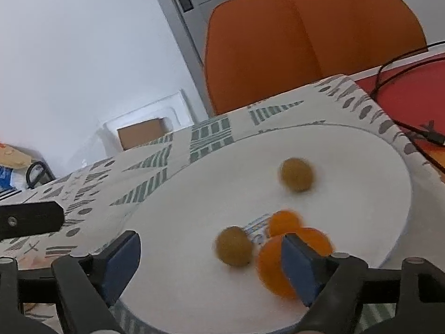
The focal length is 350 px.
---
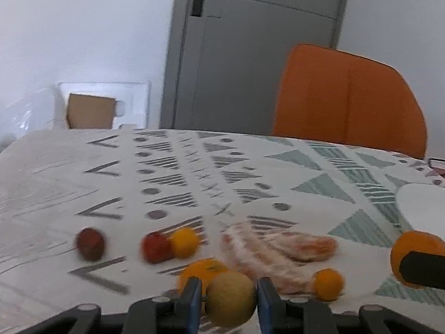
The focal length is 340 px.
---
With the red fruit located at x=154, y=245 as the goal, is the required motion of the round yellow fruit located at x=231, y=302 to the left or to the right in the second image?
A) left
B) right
A) left
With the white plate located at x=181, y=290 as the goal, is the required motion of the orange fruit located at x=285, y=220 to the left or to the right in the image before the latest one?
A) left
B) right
A) left
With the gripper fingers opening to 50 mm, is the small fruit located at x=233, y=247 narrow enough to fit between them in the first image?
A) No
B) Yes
B) Yes
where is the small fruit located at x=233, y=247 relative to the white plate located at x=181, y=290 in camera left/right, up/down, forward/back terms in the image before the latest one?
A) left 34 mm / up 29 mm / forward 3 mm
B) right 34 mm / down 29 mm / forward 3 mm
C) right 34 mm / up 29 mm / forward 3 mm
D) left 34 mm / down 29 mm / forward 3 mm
C) right 34 mm / up 29 mm / forward 3 mm
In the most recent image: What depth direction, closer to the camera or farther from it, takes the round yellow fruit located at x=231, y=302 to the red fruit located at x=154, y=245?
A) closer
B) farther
B) farther
